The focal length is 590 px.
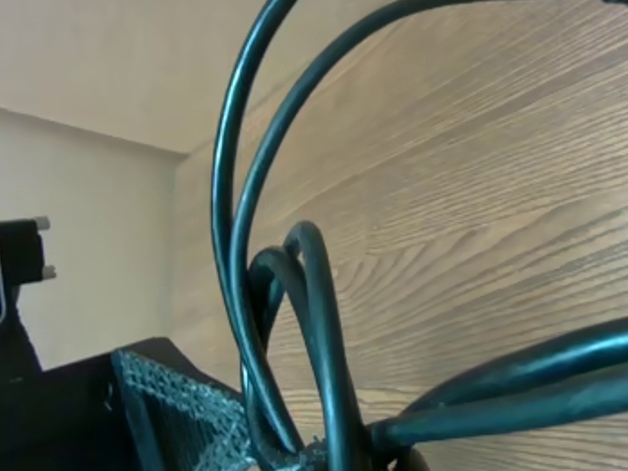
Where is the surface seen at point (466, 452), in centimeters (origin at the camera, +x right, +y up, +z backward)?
(11.6, -16.5, -42.9)

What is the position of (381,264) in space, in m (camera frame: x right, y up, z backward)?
(0.064, -0.027, -0.541)

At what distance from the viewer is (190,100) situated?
31.91 inches

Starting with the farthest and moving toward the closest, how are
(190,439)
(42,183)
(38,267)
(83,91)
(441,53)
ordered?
(42,183)
(83,91)
(441,53)
(38,267)
(190,439)

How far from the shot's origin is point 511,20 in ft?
1.461

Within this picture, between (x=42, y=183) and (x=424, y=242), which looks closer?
(x=424, y=242)

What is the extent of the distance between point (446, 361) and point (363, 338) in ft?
0.364

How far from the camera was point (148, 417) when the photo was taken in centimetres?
19.8

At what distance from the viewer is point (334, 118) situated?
64.1 centimetres

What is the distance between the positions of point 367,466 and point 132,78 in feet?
2.465

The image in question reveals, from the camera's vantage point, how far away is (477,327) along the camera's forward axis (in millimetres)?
436

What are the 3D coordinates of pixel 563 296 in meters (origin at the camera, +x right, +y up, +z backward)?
(0.168, -0.041, -0.375)

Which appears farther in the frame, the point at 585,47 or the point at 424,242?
the point at 424,242

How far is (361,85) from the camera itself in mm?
605

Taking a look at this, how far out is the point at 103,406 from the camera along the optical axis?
204 mm

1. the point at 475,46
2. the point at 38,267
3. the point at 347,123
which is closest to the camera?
the point at 38,267

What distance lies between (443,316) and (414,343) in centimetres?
4.1

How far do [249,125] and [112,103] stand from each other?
0.186m

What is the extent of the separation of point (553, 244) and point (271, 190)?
1.372 ft

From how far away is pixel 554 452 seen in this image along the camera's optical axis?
0.365 m

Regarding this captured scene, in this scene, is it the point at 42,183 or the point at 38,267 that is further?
the point at 42,183

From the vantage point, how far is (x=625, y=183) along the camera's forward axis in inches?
13.75

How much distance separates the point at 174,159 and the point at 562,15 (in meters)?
0.755
